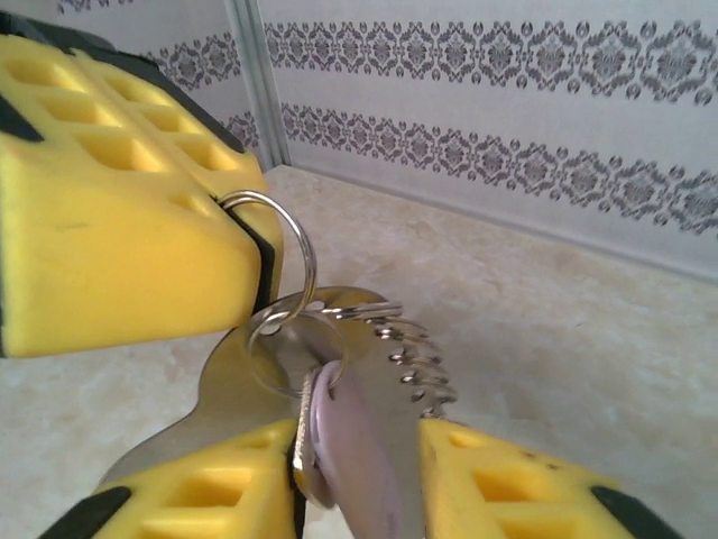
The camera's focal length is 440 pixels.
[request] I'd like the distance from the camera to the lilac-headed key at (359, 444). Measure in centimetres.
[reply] It's about 9.0 cm away.
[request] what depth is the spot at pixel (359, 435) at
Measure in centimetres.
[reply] About 9.0 cm from the camera.
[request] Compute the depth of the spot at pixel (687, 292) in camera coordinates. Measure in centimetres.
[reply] 45.4 cm or so.
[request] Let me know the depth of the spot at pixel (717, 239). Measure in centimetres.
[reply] Around 46.4 cm.
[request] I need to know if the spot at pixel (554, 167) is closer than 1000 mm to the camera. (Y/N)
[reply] Y
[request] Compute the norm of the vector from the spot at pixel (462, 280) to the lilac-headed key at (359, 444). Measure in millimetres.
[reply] 442 mm or so.
